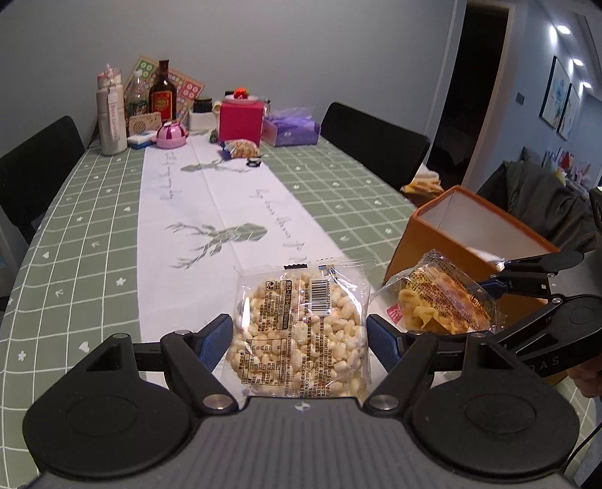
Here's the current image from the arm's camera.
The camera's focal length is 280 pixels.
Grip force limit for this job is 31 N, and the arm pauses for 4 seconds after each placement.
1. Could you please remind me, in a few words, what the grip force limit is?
31 N
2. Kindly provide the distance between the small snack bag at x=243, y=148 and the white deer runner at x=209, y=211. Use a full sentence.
The Euclidean distance from the small snack bag at x=243, y=148 to the white deer runner at x=209, y=211 measures 267 mm.
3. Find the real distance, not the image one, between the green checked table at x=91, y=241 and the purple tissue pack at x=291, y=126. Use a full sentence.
The 3D distance between the green checked table at x=91, y=241 and the purple tissue pack at x=291, y=126 comes to 603 mm.
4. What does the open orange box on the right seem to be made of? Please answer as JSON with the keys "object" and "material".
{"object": "open orange box", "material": "cardboard"}
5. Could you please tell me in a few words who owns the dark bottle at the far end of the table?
Can't tell from the photo.
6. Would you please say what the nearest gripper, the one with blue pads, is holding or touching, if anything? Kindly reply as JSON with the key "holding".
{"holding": "clear plastic bag of pale puffed pieces"}
